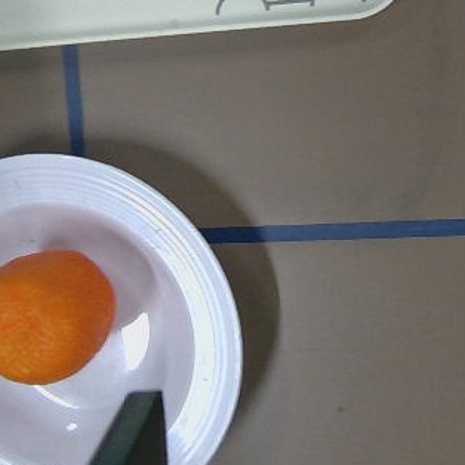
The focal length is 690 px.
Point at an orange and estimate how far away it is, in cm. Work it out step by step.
Pixel: (45, 308)
Endpoints: (25, 257), (65, 376)
Size in the image = sqrt((65 - 25)^2 + (376 - 257)^2) = 126 px
Actual size ≈ 6.8 cm
Depth = focal length * actual size / size in the image = 690 * 6.8 / 126 = 37.2 cm
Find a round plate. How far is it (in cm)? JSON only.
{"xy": [6, 436], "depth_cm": 42.5}
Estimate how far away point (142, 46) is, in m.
0.411
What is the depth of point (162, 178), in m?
0.419
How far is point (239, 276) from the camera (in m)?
0.420
